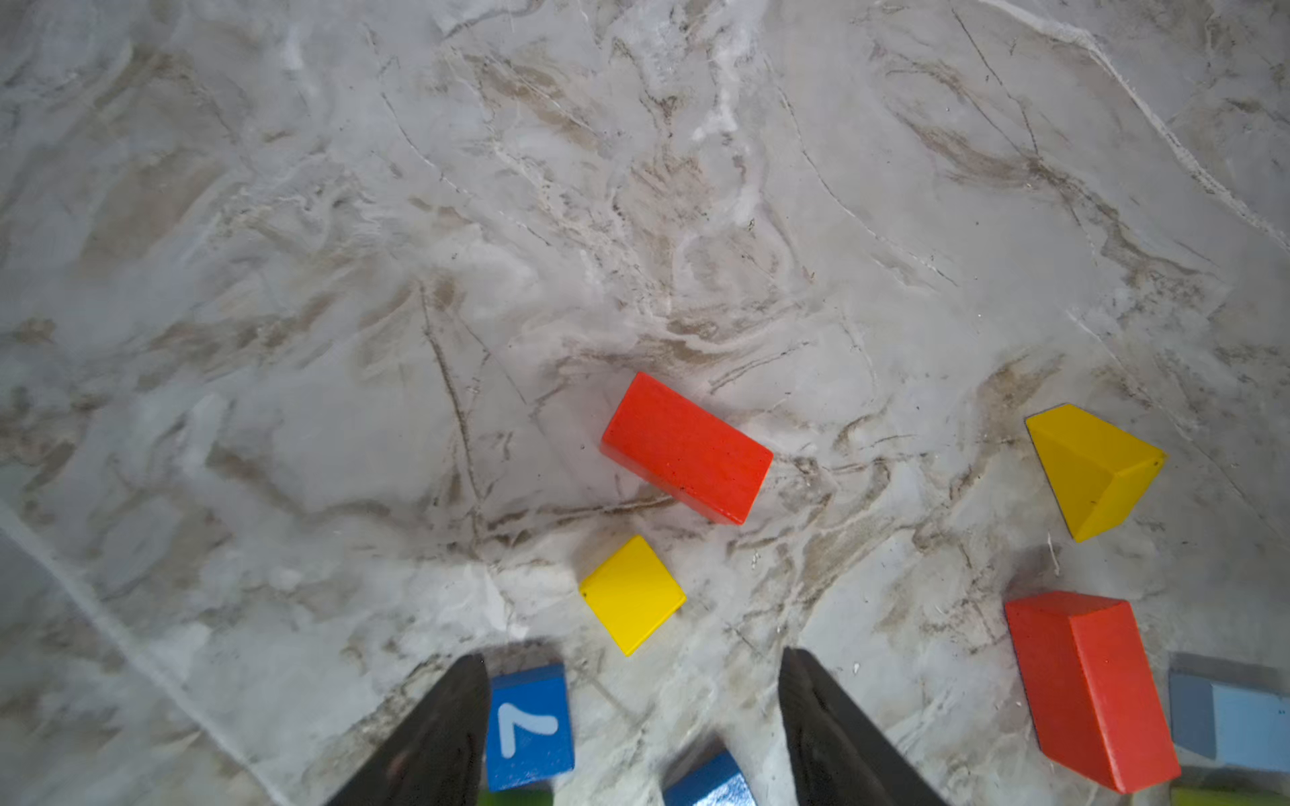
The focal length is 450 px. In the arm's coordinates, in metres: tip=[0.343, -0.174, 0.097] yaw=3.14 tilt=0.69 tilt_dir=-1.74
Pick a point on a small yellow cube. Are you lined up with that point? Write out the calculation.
Small yellow cube: pixel (633, 594)
Where the gripper would land if it went straight down: (606, 617)
Error right in the picture ≈ 0.011 m
Error up in the picture ≈ 0.007 m
Picture right, in the arm's axes = (cos(yaw), sin(yaw)) = (cos(3.14), sin(3.14)) = (-1.000, 0.002)
Picture up, in the arm's axes = (-sin(yaw), cos(yaw)) = (-0.002, -1.000)
Move = error right · picture right + error up · picture up = 0.011 · (-1.000, 0.002) + 0.007 · (-0.002, -1.000) = (-0.011, -0.007) m
Goal = tip + move = (0.343, -0.174) + (-0.011, -0.007) = (0.332, -0.181) m
Distance to move = √((-0.011)² + (-0.007)²) = 0.013 m
Lined up (within 0.02 m)? 0.013 < 0.02, so yes
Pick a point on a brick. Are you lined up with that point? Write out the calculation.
Brick: pixel (692, 455)
Where the gripper would land if it went straight down: (606, 617)
Error right in the picture ≈ 0.031 m
Error up in the picture ≈ 0.054 m
Picture right, in the arm's axes = (cos(yaw), sin(yaw)) = (cos(3.14), sin(3.14)) = (-1.000, 0.002)
Picture up, in the arm's axes = (-sin(yaw), cos(yaw)) = (-0.002, -1.000)
Move = error right · picture right + error up · picture up = 0.031 · (-1.000, 0.002) + 0.054 · (-0.002, -1.000) = (-0.031, -0.054) m
Goal = tip + move = (0.343, -0.174) + (-0.031, -0.054) = (0.312, -0.228) m
Distance to move = √((-0.031)² + (-0.054)²) = 0.062 m
Lined up (within 0.02 m)? 0.062 ≥ 0.02, so no
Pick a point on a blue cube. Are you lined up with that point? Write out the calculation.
Blue cube: pixel (531, 731)
Where the gripper would land if it went straight down: (606, 617)
Error right in the picture ≈ -0.026 m
Error up in the picture ≈ -0.035 m
Picture right, in the arm's axes = (cos(yaw), sin(yaw)) = (cos(3.14), sin(3.14)) = (-1.000, 0.002)
Picture up, in the arm's axes = (-sin(yaw), cos(yaw)) = (-0.002, -1.000)
Move = error right · picture right + error up · picture up = -0.026 · (-1.000, 0.002) + (-0.035) · (-0.002, -1.000) = (0.026, 0.035) m
Goal = tip + move = (0.343, -0.174) + (0.026, 0.035) = (0.369, -0.139) m
Distance to move = √(0.026² + 0.035²) = 0.044 m
Lined up (within 0.02 m)? 0.044 ≥ 0.02, so no
